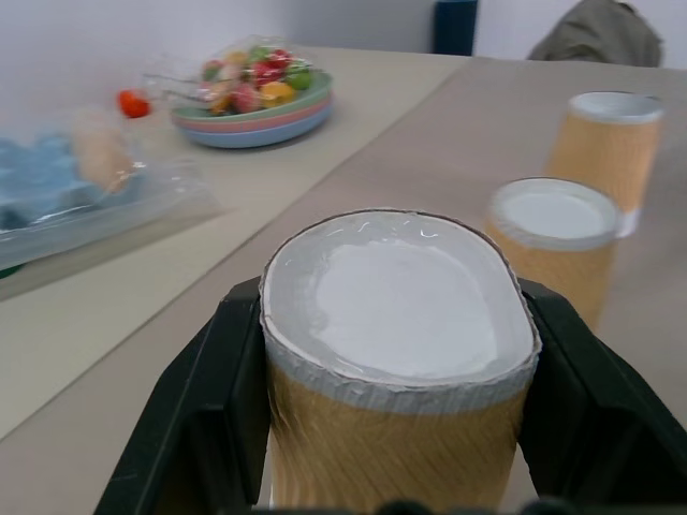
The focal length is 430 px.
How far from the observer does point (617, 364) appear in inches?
2.53

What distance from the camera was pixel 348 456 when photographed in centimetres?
6.7

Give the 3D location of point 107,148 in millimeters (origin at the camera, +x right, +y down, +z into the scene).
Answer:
(-192, -90, 342)

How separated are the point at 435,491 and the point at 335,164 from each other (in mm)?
381

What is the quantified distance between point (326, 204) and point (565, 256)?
225 millimetres

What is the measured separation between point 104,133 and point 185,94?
0.505ft

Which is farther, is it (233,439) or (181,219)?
(181,219)

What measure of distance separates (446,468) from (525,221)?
0.453 feet

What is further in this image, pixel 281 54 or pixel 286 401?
pixel 281 54

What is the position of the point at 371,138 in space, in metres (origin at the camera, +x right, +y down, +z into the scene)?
(0.032, -0.133, 0.469)

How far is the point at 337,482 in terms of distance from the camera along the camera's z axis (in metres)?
0.07

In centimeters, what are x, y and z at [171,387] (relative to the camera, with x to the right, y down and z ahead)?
(-2.6, 1.9, 6.3)

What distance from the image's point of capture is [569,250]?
17.0 centimetres

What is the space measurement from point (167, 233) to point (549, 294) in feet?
1.06

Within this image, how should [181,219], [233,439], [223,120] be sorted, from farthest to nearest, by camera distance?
1. [223,120]
2. [181,219]
3. [233,439]

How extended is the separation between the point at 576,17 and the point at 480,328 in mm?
1279

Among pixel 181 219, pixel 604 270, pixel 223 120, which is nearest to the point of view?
pixel 604 270

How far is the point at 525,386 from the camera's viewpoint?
0.07m

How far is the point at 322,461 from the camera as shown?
0.07 meters

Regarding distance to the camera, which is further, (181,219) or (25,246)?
(181,219)

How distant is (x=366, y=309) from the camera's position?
0.253ft

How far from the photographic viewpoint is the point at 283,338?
6.8cm

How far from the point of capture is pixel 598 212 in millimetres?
176
